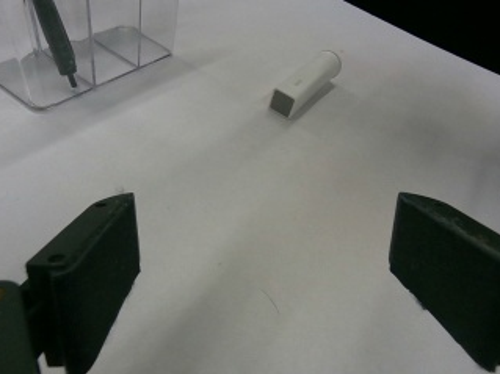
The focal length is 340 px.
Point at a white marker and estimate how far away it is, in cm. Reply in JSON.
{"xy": [304, 83], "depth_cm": 26.1}
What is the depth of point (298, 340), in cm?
15.0
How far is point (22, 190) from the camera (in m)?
0.169
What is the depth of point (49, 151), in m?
0.189
